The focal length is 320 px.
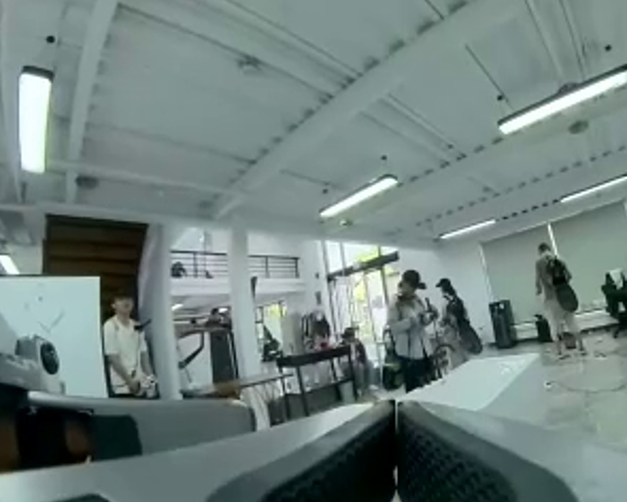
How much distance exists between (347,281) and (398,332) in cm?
215.5

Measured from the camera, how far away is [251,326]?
4337mm

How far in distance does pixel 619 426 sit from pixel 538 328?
311.7cm

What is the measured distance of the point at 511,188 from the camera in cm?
453.5

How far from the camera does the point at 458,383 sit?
2.224 m

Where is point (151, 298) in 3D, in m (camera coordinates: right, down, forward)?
(-2.217, 0.640, 4.365)

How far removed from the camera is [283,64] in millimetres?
2154

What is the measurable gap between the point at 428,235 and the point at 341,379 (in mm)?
2726

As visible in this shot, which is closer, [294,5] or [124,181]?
[294,5]

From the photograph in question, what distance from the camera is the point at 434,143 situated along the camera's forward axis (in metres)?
3.271

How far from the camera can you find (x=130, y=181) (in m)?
3.634

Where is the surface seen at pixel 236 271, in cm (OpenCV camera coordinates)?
(-104.6, 27.4, 448.1)

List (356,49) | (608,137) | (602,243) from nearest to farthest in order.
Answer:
(356,49) < (608,137) < (602,243)

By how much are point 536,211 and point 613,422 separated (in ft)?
11.935

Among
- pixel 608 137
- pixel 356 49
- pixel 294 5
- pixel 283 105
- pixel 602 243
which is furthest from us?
pixel 602 243

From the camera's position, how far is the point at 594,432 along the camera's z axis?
159.9 centimetres

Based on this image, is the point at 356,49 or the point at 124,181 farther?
the point at 124,181

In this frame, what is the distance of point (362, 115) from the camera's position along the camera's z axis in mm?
2797

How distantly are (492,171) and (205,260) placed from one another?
4.671 m

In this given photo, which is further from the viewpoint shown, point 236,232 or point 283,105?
point 236,232

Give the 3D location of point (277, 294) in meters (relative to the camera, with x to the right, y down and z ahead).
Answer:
(-0.571, 0.676, 5.098)

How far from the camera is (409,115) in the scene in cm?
279.1

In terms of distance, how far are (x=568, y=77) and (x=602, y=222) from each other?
3.120 m
